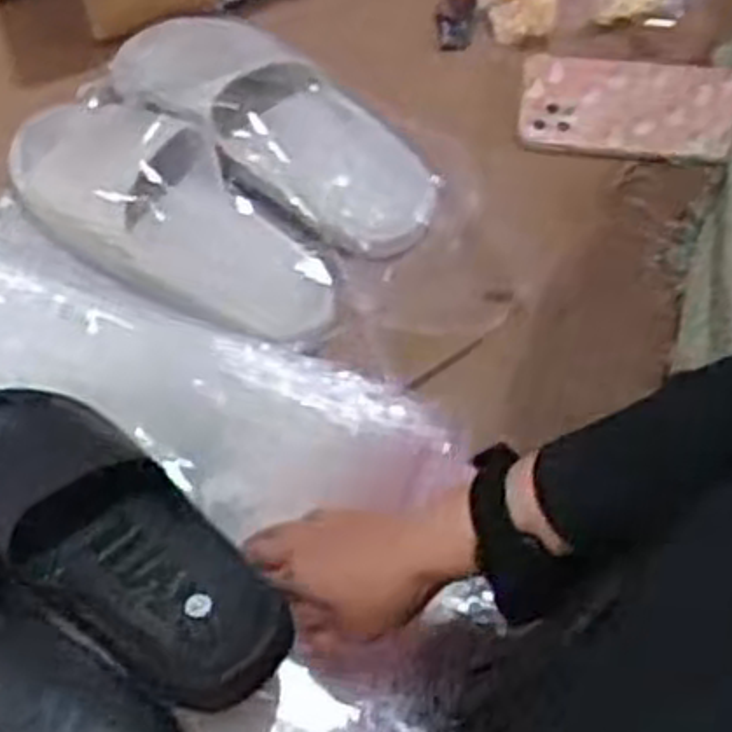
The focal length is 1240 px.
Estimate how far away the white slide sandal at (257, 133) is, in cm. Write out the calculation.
Edge pixels: (144, 30), (426, 231)
True size ≈ 25.2 cm
Size in the image = √((426 - 144)² + (231 - 30)²) = 346 px
Distance from the camera = focal length × true size / size in the image = 1240 × 25.2 / 346 = 90.3 cm
